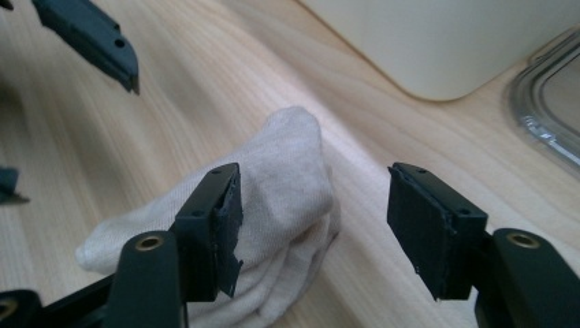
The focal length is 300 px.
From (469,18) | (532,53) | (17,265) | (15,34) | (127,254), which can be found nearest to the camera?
(127,254)

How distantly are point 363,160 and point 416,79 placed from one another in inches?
1.92

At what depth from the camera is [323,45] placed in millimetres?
184

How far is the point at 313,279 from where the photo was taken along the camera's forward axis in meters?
0.12

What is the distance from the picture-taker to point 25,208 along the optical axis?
0.487ft

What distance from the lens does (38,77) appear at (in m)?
0.19

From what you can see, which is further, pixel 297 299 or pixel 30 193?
pixel 30 193

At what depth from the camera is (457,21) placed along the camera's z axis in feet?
0.37

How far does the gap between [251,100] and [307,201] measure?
0.10 meters

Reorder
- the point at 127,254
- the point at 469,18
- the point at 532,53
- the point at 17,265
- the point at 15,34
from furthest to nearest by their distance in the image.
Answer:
1. the point at 15,34
2. the point at 532,53
3. the point at 17,265
4. the point at 469,18
5. the point at 127,254

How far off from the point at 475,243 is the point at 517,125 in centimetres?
11.4

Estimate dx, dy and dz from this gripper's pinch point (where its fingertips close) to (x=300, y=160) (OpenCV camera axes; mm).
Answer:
(-6, -8, -20)

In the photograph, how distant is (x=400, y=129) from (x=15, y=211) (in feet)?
0.65

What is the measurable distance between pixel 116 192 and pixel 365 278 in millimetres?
125

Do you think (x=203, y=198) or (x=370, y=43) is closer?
(x=203, y=198)

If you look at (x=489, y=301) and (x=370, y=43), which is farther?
(x=370, y=43)

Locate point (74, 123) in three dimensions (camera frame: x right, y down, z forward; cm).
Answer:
(-12.5, -2.3, 17.2)

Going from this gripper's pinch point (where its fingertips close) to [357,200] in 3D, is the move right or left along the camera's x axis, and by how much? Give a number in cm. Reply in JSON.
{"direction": "right", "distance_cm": 2.2}

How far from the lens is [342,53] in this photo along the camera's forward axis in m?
0.18

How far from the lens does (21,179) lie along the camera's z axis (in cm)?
15.7

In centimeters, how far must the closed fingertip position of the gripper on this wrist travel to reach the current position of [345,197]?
3.1

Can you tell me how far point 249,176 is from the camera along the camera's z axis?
93 millimetres

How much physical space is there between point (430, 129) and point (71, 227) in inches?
7.17

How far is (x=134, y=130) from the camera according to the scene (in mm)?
166

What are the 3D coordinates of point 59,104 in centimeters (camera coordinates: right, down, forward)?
(-14.1, -3.6, 18.1)

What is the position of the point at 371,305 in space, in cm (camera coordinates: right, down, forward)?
(3.2, 5.5, 11.5)

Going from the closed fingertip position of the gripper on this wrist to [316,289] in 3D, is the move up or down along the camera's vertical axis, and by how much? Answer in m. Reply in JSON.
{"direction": "down", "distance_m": 0.044}
